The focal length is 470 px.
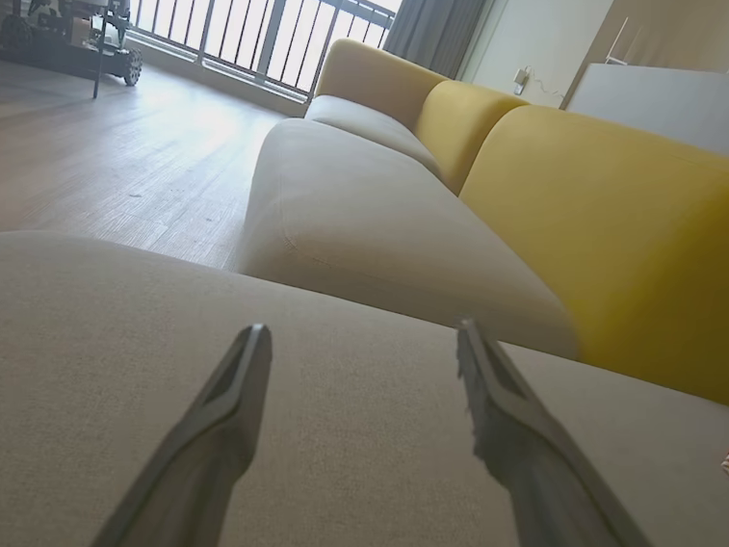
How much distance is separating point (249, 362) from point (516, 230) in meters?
1.142

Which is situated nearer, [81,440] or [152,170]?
[81,440]

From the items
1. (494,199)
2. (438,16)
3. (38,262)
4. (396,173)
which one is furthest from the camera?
(438,16)

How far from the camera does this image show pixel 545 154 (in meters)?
1.166

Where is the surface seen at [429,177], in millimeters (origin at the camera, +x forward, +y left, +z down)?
(1301, -180, -264)

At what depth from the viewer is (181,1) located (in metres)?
2.846

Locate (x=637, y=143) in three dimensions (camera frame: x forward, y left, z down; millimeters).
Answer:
(910, -532, -254)

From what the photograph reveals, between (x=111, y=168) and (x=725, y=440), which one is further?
(x=111, y=168)

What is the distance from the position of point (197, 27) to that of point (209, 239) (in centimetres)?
230.7

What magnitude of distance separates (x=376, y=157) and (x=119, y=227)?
66.4cm

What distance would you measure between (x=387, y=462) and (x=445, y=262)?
0.489 metres

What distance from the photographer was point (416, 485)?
284mm

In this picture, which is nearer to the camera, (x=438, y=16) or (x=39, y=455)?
(x=39, y=455)

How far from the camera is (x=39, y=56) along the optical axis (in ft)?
6.386

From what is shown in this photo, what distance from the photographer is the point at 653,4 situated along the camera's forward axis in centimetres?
157.9

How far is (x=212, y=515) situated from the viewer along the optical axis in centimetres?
7.3

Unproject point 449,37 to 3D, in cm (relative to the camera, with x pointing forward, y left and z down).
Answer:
(298.6, -54.2, -151.6)

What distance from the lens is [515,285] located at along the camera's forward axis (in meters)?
0.792

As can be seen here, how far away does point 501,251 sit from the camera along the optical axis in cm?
91.8

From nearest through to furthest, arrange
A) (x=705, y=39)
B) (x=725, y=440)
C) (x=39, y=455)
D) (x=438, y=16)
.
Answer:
1. (x=39, y=455)
2. (x=725, y=440)
3. (x=705, y=39)
4. (x=438, y=16)

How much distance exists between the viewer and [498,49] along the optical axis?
2.463 metres

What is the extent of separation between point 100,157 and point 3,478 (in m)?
1.453

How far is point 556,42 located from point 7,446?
7.140 feet
